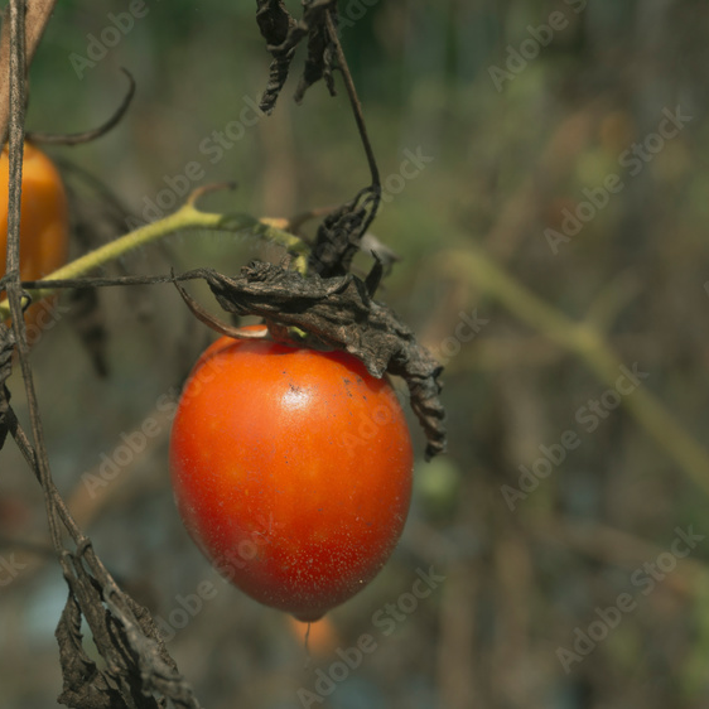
Operator: Say the depth of the red tomato at (x=292, y=471).
A. 175.4 cm
B. 49.7 cm
C. 93.4 cm
D. 26.5 cm
Robot: D
Operator: What depth does the camera see the tomato stem at (x=131, y=244) at?
A. 26.3 cm
B. 12.4 cm
Robot: A
Operator: What's the spatial distance between the red tomato at (x=292, y=471) and the tomato stem at (x=131, y=244)?
A. 5.6 cm
B. 26.5 cm
C. 12.1 cm
Robot: A
Operator: Please determine how far apart the spot at pixel (x=345, y=554) and the spot at pixel (x=249, y=546) are.
A. 2.0 cm
B. 4.1 cm
Robot: A
Operator: the depth at the spot at pixel (x=249, y=546)?
A. 27.1 cm
B. 52.3 cm
Robot: A
